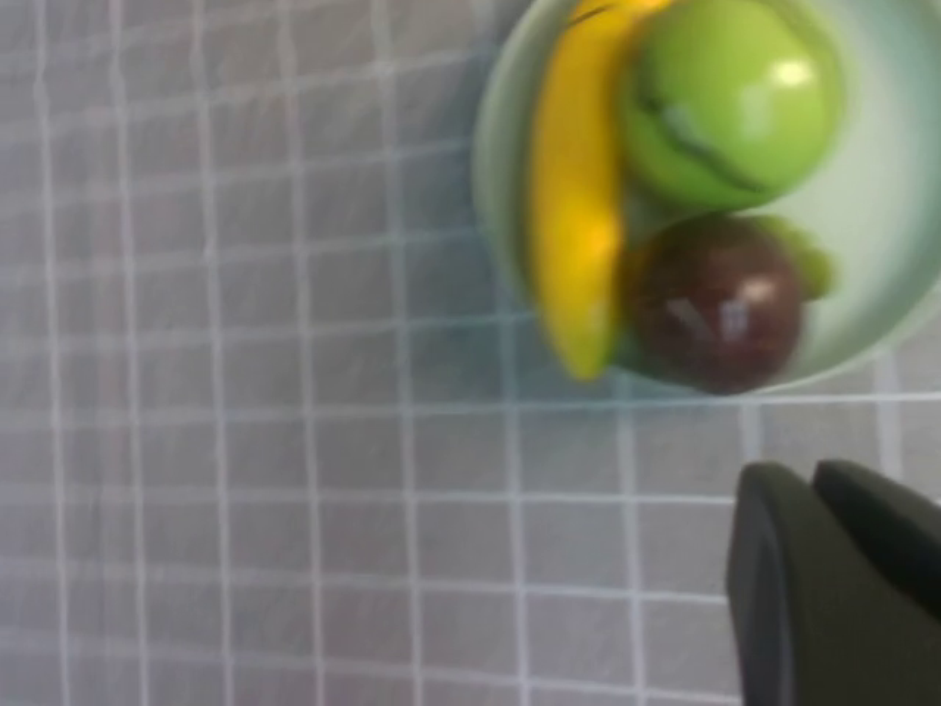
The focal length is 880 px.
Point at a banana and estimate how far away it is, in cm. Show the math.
Pixel: (574, 206)
Endpoints: (527, 173), (621, 189)
Size in the image = √((621 − 527)² + (189 − 173)²) = 95 px
Actual size ≈ 3.9 cm
Depth = focal length × actual size ÷ size in the image = 880 × 3.9 ÷ 95 = 36.1 cm
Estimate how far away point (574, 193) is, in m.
0.341
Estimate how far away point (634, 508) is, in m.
0.374
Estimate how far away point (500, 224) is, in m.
0.378
